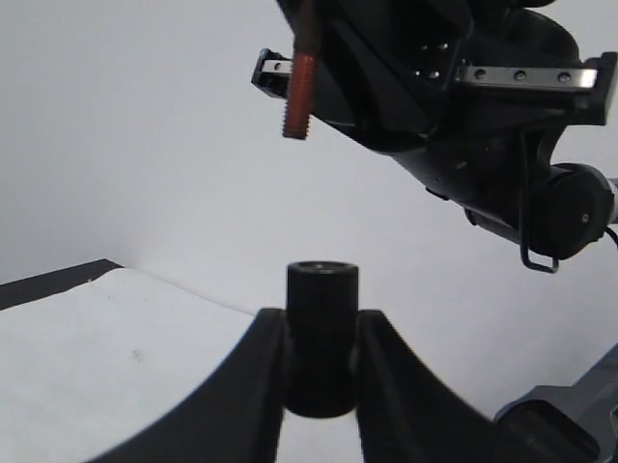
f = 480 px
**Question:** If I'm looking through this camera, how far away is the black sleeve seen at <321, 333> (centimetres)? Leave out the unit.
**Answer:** 10.6

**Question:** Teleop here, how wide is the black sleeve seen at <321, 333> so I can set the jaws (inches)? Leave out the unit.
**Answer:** 0.6

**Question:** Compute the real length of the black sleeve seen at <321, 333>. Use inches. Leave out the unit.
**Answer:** 1.3

